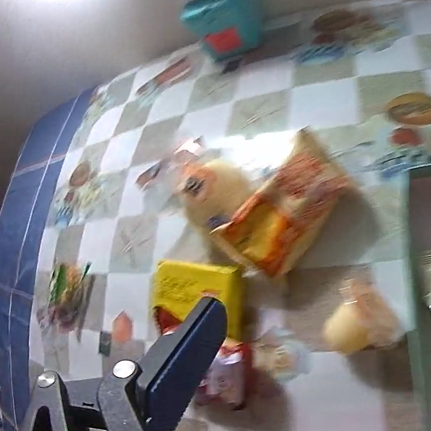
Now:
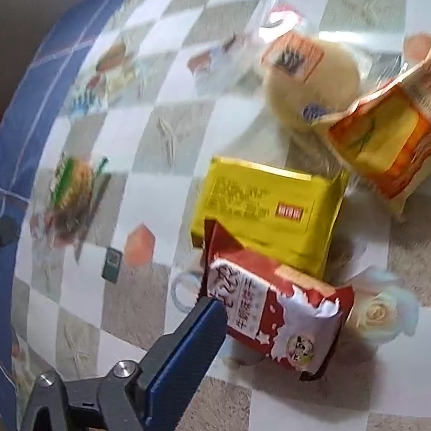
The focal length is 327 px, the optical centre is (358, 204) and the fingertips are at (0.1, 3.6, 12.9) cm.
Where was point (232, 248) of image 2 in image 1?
[176, 324]
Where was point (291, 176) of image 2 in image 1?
[208, 269]
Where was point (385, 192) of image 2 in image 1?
[268, 273]
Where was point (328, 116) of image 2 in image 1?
[221, 226]
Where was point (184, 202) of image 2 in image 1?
[148, 293]
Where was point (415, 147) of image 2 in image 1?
[282, 237]
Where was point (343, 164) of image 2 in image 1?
[241, 256]
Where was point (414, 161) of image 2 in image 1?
[284, 247]
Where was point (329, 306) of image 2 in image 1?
[235, 356]
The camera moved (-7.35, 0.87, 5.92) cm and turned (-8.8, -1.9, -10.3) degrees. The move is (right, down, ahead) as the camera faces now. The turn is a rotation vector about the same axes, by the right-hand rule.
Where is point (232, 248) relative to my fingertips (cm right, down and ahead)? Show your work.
Same point in image 1: (176, 324)
Lens distortion: too large to triangulate
Depth by eye ≈ 15.5 cm
Right of the camera ≈ -6.3 cm
Down from the camera ≈ 2.2 cm
From the fingertips = (right, down, depth) − fingertips = (-6.3, 2.2, 15.5) − (0.1, 3.6, 12.9) = (-6.4, -1.4, 2.6) cm
Is that point where the fingertips would close? no
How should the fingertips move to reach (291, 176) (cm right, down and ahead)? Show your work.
Same point in image 1: (208, 269)
Lens distortion: too large to triangulate
Depth by eye ≈ 17.3 cm
Right of the camera = (x − centre x) × depth ÷ focal length = (291 − 358) × 17.3 ÷ 327 = -3.5 cm
Down from the camera = (y − centre y) × depth ÷ focal length = (176 − 204) × 17.3 ÷ 327 = -1.5 cm
From the fingertips = (right, down, depth) − fingertips = (-3.5, -1.5, 17.3) − (0.1, 3.6, 12.9) = (-3.6, -5.1, 4.4) cm
Is that point where the fingertips would close? no
